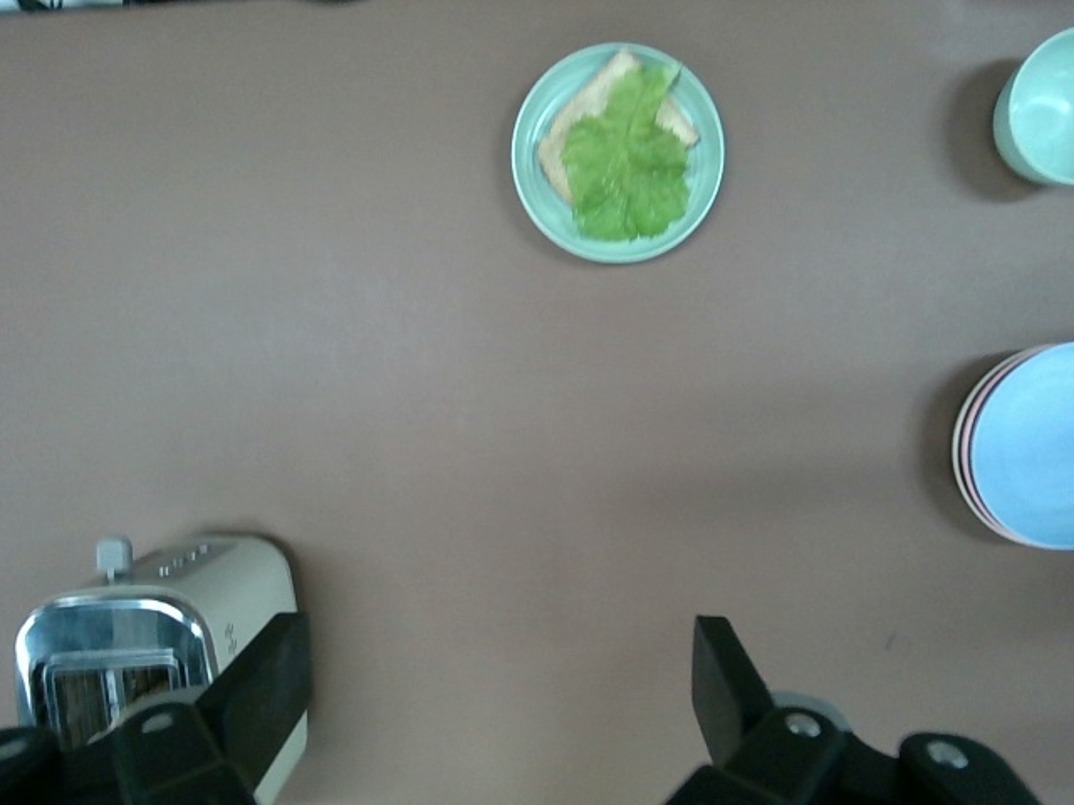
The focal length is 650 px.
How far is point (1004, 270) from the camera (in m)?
0.635
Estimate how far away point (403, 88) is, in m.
0.621
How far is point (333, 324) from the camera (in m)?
0.639
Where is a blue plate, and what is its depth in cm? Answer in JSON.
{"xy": [1032, 446], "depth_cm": 62.1}
